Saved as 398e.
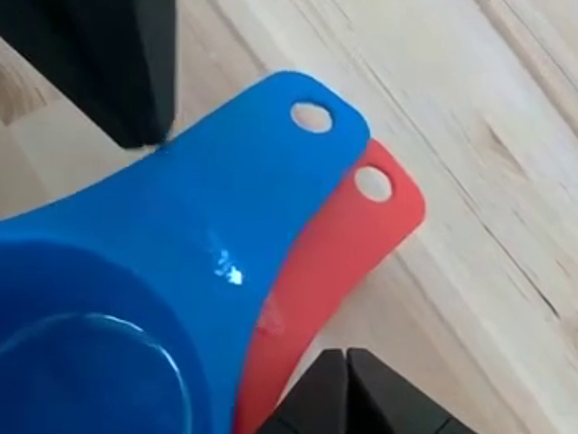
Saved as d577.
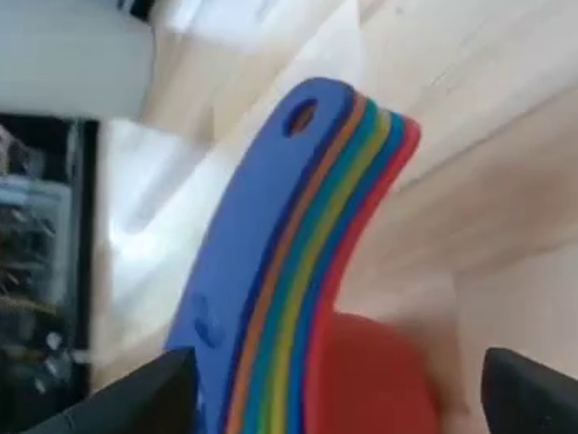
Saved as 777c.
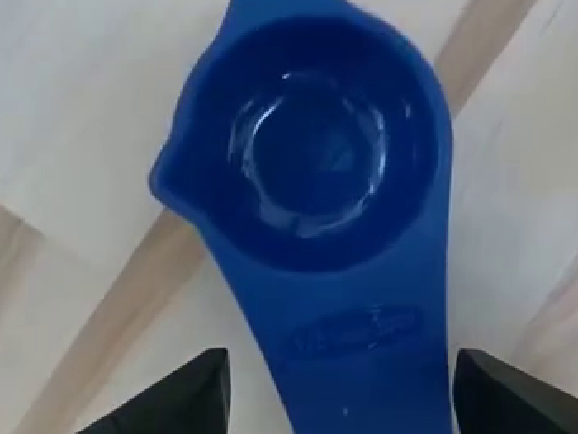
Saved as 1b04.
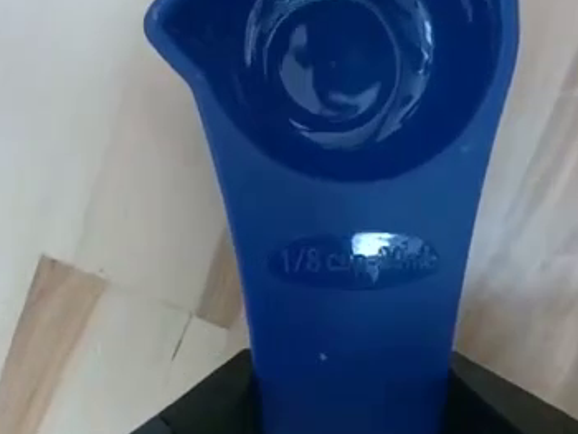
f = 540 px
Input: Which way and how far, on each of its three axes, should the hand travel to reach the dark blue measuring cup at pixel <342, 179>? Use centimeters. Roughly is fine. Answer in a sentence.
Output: Shift 0 centimetres left, 4 centimetres up and 2 centimetres back.
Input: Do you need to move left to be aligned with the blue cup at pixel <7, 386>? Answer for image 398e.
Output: yep
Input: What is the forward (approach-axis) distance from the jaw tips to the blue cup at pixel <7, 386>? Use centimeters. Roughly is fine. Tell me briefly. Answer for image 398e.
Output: 2 centimetres or so.
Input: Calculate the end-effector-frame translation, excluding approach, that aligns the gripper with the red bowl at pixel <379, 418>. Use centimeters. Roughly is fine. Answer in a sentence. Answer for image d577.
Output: Shift it 1 centimetre right and 3 centimetres down.
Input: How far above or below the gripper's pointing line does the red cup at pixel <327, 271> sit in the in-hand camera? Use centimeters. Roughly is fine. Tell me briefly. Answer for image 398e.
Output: Should be 2 centimetres up.
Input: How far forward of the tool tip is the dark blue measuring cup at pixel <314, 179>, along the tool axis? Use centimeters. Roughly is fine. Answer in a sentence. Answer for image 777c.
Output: The dark blue measuring cup at pixel <314, 179> is 2 centimetres ahead.
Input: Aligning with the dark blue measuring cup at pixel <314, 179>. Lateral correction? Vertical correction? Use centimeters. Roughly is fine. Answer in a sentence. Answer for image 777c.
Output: Slide 1 centimetre left and 4 centimetres up.
